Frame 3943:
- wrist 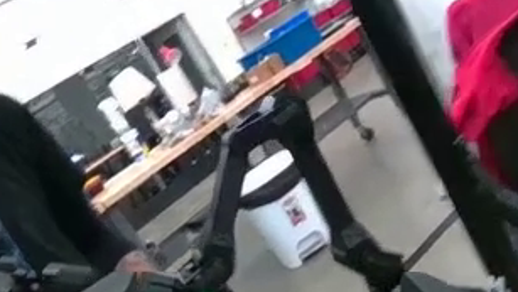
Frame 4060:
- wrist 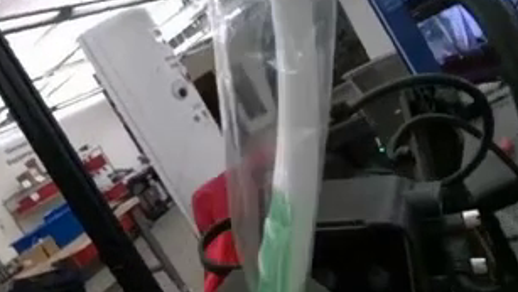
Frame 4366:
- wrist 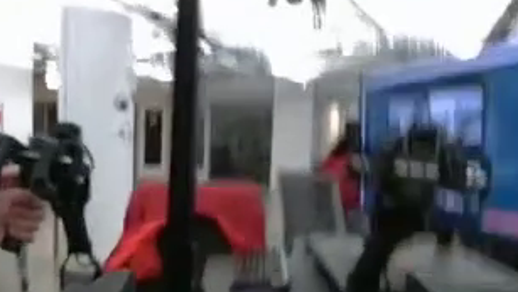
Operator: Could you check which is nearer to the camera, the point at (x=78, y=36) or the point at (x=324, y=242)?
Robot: the point at (x=324, y=242)
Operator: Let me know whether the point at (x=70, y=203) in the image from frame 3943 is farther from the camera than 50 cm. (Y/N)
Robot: Y
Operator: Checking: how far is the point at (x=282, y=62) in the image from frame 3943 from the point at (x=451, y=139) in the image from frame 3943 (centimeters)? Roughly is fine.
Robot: 301 cm
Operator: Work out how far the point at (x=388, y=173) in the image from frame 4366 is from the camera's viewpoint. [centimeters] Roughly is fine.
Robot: 75 cm
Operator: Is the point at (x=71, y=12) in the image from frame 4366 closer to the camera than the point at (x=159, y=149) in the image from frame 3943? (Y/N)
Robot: N
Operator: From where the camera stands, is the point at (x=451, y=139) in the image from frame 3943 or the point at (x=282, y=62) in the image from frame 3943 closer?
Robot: the point at (x=451, y=139) in the image from frame 3943
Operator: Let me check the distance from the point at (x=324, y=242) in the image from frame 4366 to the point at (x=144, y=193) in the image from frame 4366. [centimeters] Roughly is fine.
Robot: 63 cm
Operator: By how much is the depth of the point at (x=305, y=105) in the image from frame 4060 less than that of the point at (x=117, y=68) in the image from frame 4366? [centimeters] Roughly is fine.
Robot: 457 cm
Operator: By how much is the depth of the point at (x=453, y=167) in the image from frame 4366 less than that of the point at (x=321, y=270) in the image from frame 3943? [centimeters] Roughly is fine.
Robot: 241 cm
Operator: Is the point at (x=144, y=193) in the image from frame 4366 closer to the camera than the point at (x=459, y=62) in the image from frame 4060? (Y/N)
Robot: N
